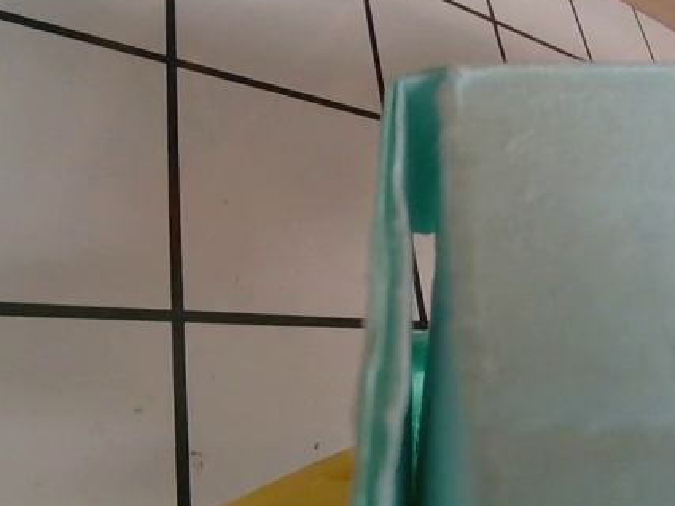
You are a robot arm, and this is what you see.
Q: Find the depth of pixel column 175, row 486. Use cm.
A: 18.4cm
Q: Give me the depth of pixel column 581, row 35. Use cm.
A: 44.2cm
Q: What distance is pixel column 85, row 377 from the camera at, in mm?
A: 183mm
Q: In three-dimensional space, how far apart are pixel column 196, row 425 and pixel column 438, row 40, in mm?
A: 244mm
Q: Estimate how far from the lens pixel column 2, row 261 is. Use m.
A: 0.185m
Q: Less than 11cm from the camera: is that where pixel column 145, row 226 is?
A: No
